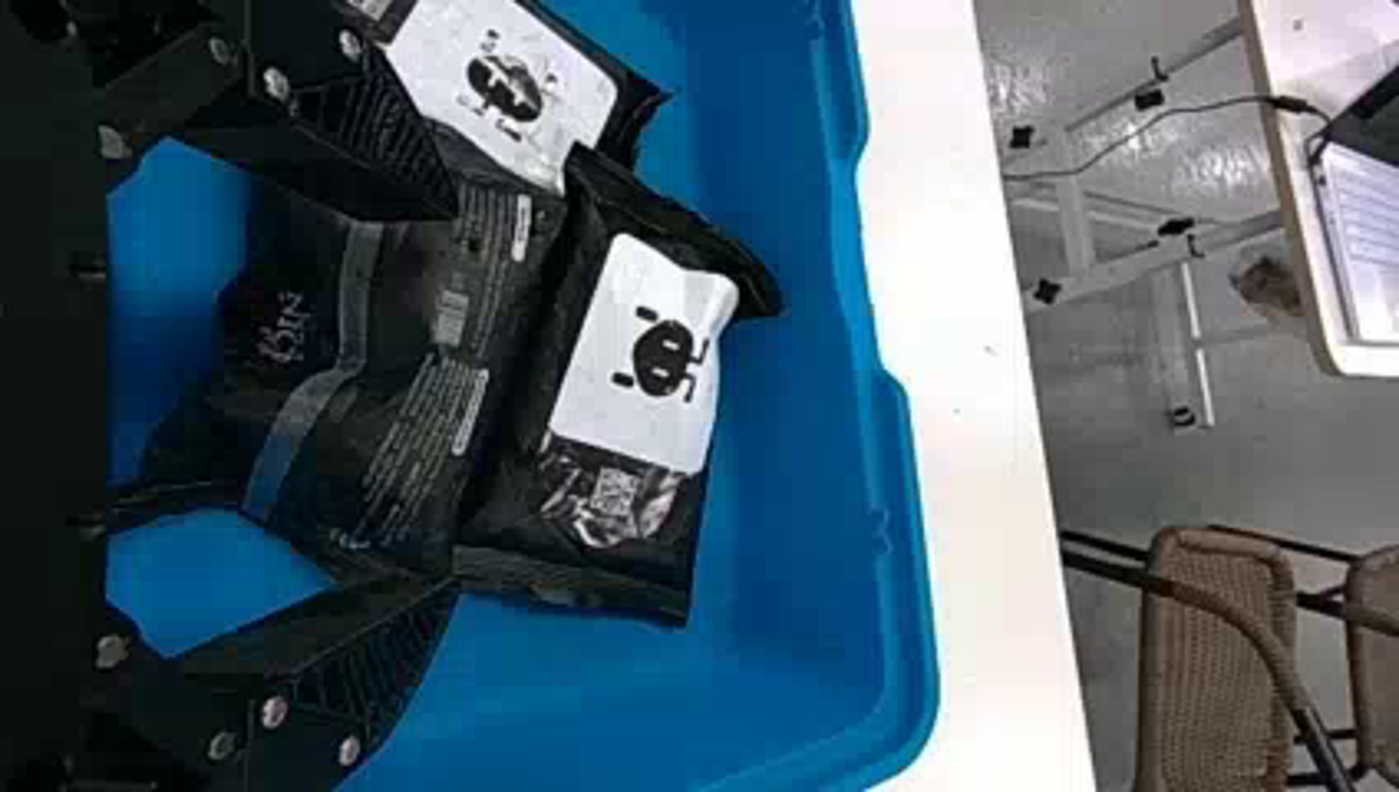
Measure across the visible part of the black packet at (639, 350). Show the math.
True size ≈ 13.2 cm
Endpoints: (564, 603), (682, 208)
Size in pixels = sqrt((682 - 564)^2 + (603 - 208)^2) = 412 px
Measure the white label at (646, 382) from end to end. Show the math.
True size ≈ 6.0 cm
Endpoints: (623, 452), (683, 271)
Size in pixels = sqrt((683 - 623)^2 + (452 - 271)^2) = 191 px
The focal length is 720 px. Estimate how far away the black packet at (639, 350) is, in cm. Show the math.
Distance = focal length * true size / size in pixels = 720 * 13.2 / 412 = 23.1 cm
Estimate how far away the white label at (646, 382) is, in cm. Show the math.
Distance = focal length * true size / size in pixels = 720 * 6.0 / 191 = 22.6 cm
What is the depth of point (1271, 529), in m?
2.129
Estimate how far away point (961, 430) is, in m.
0.363
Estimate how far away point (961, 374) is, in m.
0.369
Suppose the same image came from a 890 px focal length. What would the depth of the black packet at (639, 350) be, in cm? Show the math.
Distance = focal length * true size / size in pixels = 890 * 13.2 / 412 = 28.5 cm
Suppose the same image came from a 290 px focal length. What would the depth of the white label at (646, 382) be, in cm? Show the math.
Distance = focal length * true size / size in pixels = 290 * 6.0 / 191 = 9.1 cm
